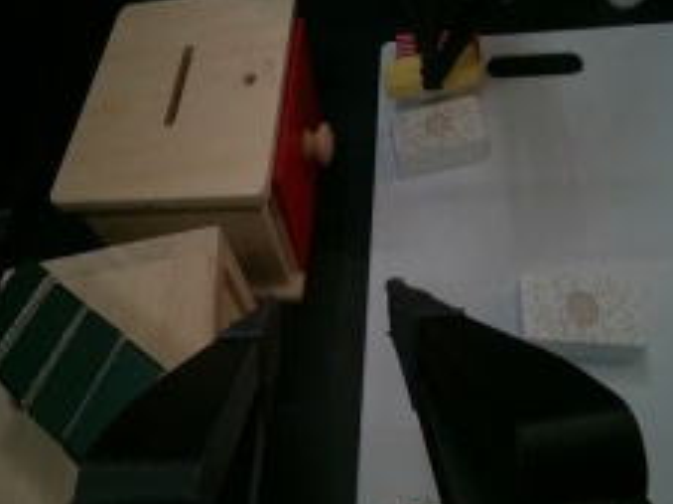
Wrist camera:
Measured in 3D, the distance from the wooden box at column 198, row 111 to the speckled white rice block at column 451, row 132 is 18.6 centimeters.
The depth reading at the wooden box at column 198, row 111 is 30.0 centimeters.
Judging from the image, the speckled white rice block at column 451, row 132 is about 6.6 centimeters long.
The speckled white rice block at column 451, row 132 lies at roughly 35.6 centimeters from the camera.
